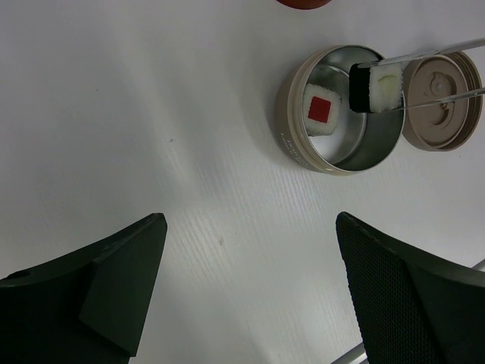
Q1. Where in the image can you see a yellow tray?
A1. I can't find the yellow tray in this picture.

